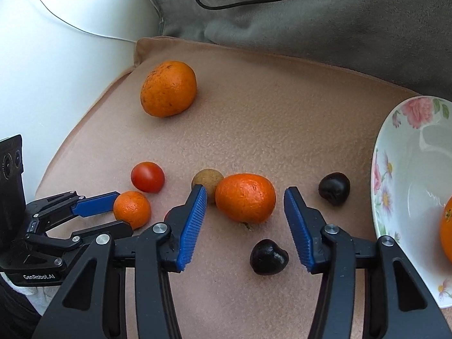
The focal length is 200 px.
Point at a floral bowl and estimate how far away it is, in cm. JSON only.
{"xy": [413, 162], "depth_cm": 11.7}
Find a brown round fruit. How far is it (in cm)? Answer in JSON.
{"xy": [207, 179], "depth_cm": 14.3}
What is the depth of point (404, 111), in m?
0.124
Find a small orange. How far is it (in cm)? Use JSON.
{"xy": [245, 198], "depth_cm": 11.8}
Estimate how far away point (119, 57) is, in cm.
31.8
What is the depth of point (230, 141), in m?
0.187
